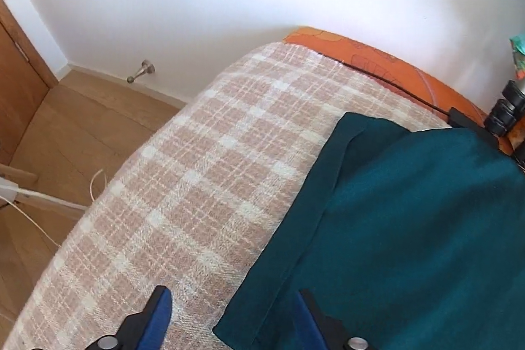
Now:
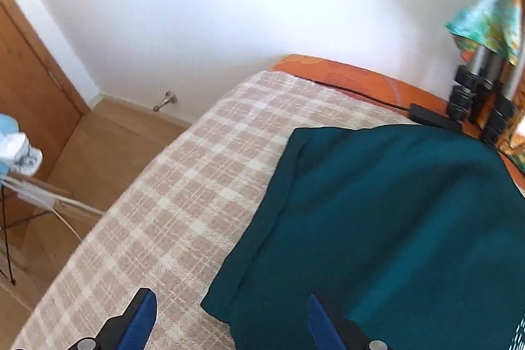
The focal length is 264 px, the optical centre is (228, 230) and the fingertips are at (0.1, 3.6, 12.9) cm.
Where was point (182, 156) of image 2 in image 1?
[177, 149]
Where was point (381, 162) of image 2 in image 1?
[436, 171]
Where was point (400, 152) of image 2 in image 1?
[453, 163]
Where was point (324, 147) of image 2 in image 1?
[378, 143]
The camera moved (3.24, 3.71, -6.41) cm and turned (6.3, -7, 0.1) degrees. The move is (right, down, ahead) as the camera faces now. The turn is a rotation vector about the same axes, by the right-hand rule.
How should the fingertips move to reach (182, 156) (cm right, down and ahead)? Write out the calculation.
Same point in image 1: (177, 149)
Lens distortion: small
With the camera's turn undone = (177, 149) rotated by (-6.3, 7, -0.1) degrees = (211, 181)
Parallax in x = 211 - 182 = 29 px
Pixels from centre = 211 - 228 = -17 px
Depth = (focal length * move right - pixels from centre * move ahead) / parallax = (264 * 3.24 - (-17) * (-6.41)) / 29 = (855.36 - 108.97) / 29 = 746.39 / 29 = 25.7 cm
Right of the camera ≈ -4.7 cm
Down from the camera ≈ -7.5 cm
From the fingertips = (right, down, depth) - fingertips = (-4.7, -7.5, 25.7) - (0.1, 3.6, 12.9) = (-4.8, -11.1, 12.8) cm
Would the fingertips close on that exact spot? no
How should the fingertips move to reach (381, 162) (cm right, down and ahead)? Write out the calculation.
Same point in image 1: (436, 171)
Lens distortion: too large to triangulate
Depth by eye ≈ 18.1 cm
Right of the camera ≈ 12.3 cm
Down from the camera ≈ -5.5 cm
From the fingertips = (right, down, depth) - fingertips = (12.3, -5.5, 18.1) - (0.1, 3.6, 12.9) = (12.2, -9.1, 5.2) cm
Would the fingertips close on that exact spot? no
